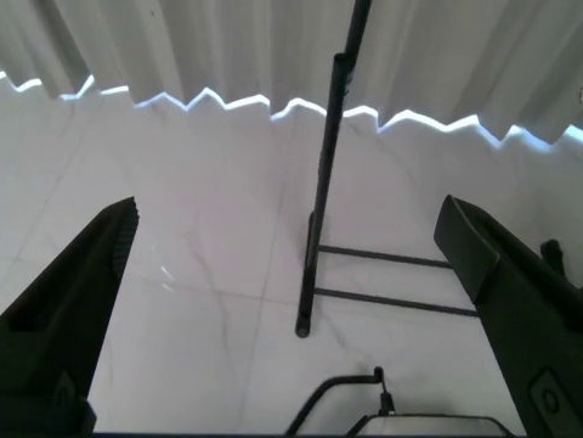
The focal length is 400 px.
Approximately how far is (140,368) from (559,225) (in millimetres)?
1332

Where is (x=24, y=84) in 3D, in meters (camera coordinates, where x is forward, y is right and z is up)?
(1.414, -1.020, 0.516)

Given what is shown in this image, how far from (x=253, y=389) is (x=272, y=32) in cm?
103.4

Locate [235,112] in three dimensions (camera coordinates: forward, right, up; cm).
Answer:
(143.6, -20.9, 39.0)

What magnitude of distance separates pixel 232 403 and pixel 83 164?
912mm

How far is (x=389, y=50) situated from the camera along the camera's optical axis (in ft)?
4.066

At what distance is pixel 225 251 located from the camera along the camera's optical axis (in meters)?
1.200

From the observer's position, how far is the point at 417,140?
1432 millimetres

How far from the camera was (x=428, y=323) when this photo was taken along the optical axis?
1.138 m

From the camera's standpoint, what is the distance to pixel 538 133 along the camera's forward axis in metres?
1.438

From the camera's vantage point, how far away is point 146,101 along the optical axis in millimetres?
1429

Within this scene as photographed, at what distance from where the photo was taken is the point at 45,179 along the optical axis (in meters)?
1.249

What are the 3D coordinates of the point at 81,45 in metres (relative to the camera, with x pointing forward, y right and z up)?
(1.268, -0.708, 0.587)

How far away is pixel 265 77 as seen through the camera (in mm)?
1374

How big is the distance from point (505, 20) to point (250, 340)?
3.625 ft

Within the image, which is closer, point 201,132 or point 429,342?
point 429,342

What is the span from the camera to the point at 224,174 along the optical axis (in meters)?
1.322

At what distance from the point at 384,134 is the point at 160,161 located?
2.595 ft

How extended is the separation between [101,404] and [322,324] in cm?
61.5

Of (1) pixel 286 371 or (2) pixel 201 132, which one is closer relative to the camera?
(1) pixel 286 371

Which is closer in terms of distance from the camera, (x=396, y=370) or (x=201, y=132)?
(x=396, y=370)
